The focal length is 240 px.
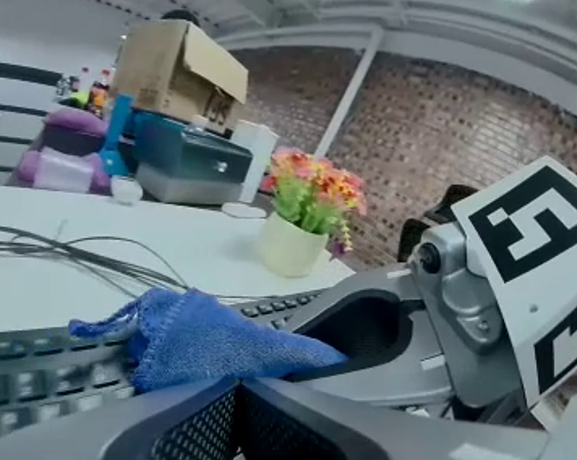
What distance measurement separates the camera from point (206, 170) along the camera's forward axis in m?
0.47

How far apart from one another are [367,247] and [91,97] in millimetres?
2162

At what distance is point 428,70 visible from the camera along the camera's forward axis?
196.2 centimetres

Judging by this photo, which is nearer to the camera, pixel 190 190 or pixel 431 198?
pixel 190 190

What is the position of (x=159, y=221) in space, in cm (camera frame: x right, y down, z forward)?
(-19.6, -1.8, 34.3)

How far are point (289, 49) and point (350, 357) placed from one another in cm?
369.5

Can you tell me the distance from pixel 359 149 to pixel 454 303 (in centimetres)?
243.2

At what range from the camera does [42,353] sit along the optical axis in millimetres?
75

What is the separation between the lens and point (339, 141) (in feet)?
8.05

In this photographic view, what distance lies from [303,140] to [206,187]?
7.955 feet

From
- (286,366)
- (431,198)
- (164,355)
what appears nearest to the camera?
(164,355)

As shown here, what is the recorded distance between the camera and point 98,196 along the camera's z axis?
1.030 ft

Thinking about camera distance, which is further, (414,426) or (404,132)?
(404,132)

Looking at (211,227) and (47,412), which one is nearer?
(47,412)

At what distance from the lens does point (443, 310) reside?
0.12 m

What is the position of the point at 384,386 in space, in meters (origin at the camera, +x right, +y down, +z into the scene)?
(0.049, 0.072, 0.102)

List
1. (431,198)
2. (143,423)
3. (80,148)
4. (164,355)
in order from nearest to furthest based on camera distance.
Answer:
(143,423) < (164,355) < (80,148) < (431,198)

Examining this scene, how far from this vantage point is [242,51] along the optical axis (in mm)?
3499

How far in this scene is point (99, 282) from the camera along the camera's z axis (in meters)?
0.17

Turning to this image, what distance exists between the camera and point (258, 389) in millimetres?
89

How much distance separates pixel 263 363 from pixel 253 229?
0.42 metres

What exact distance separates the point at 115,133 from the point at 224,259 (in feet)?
1.18

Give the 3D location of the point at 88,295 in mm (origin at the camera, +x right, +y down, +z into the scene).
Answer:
(-163, 51, 154)
